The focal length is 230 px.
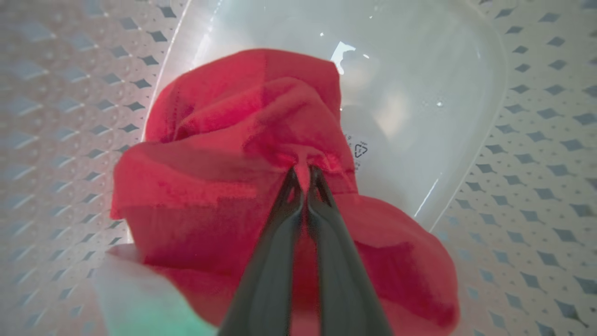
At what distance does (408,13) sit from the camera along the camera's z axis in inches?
5.54

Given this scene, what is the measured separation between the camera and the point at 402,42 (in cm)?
14.7

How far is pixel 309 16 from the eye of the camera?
0.138m

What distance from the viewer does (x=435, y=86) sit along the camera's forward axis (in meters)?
0.153

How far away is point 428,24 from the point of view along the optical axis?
14.2cm

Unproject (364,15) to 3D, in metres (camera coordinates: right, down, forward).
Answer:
(0.040, -0.092, 0.141)

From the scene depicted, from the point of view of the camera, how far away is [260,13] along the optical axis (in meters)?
0.137

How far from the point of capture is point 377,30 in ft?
0.472

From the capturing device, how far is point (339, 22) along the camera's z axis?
0.462 feet
